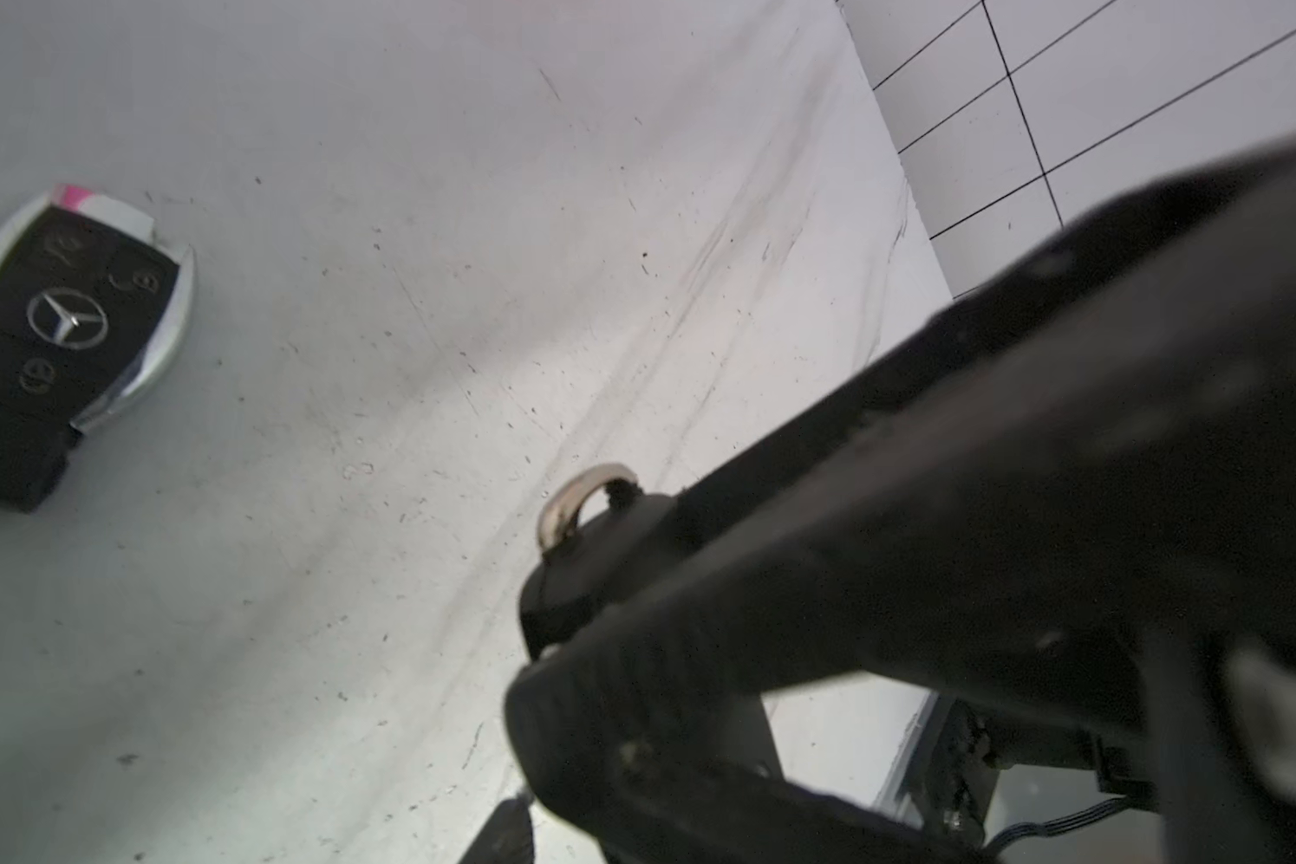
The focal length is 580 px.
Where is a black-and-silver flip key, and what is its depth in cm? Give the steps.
Location: (74, 295)
Endpoints: (22, 511), (99, 194)
Apparent size = √((99 - 22)² + (511 - 194)²) = 326 px
Actual size ≈ 7.3 cm
Distance = focal length · actual size / apparent size = 580 · 7.3 / 326 = 13.0 cm
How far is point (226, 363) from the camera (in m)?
0.16
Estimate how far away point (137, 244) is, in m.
0.14
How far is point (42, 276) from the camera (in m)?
0.13
